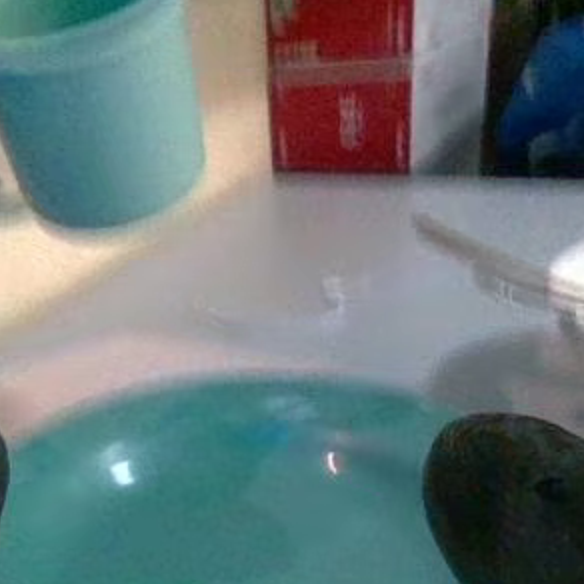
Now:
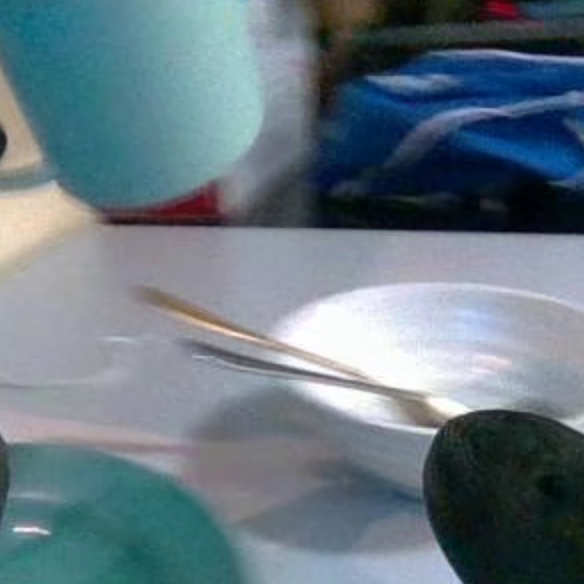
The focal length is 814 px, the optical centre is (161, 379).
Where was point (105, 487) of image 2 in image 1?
[395, 415]
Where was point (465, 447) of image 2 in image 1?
on the gripper
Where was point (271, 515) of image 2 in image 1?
hidden
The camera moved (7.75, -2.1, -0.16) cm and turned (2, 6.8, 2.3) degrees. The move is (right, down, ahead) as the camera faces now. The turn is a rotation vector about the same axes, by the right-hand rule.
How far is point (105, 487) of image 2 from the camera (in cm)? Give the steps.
Same point in image 1: (395, 415)
Lens distortion: small
With the camera's turn undone = (395, 415) rotated by (-2, -6.8, -2.3) degrees = (296, 435)
Shift in x = 296 - 105 = 191 px
Pixels from centre = 296 - 161 = 135 px
Depth = (focal length × move right - pixels from centre × move ahead) / shift = (814 × 7.75 - 135 × (-0.16)) / 191 = (6308.5 - (-21.6)) / 191 = 6330.1 / 191 = 33.1 cm
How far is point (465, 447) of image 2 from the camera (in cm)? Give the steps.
Same point in image 1: it moves with the camera, so can't triangulate
Depth ≈ 9.3 cm
